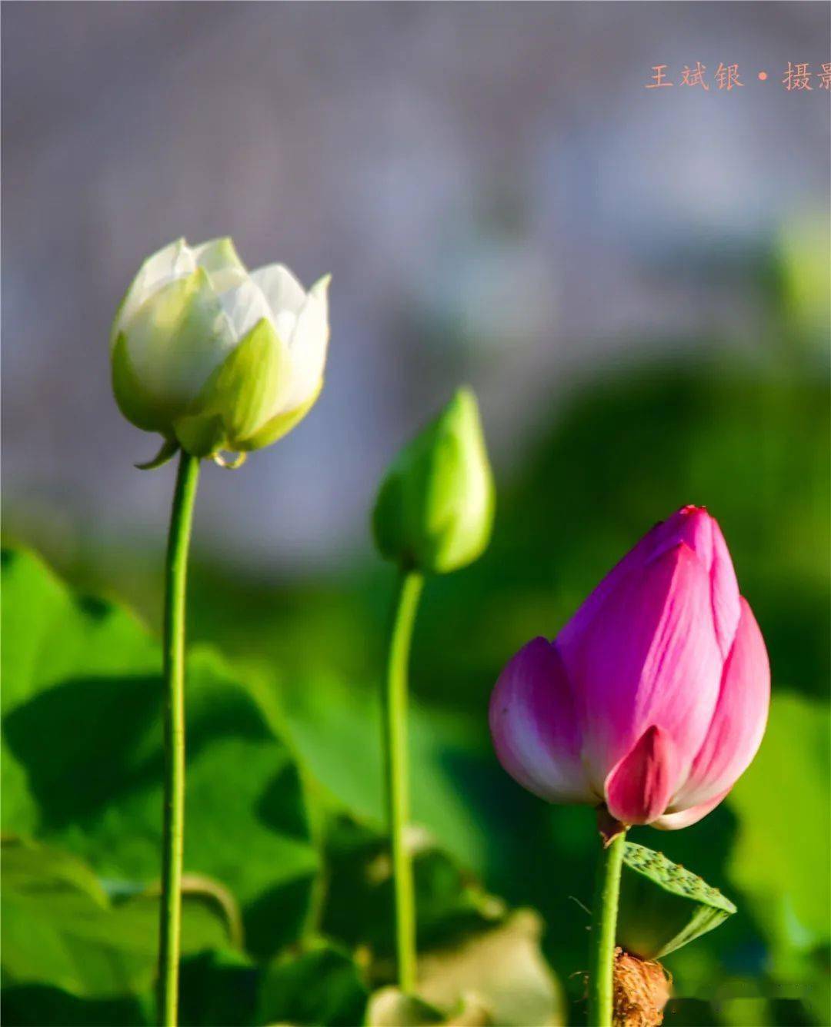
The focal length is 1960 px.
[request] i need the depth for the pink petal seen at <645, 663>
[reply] Somewhere near 65.2 cm.
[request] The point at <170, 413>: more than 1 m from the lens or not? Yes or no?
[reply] No
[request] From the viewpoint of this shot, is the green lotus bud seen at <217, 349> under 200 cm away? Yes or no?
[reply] Yes
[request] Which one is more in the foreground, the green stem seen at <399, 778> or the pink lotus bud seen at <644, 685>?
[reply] I'd say the pink lotus bud.
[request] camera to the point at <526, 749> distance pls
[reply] Depth: 66.1 cm.
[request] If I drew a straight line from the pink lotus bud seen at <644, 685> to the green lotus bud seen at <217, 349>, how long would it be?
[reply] 22.5 cm
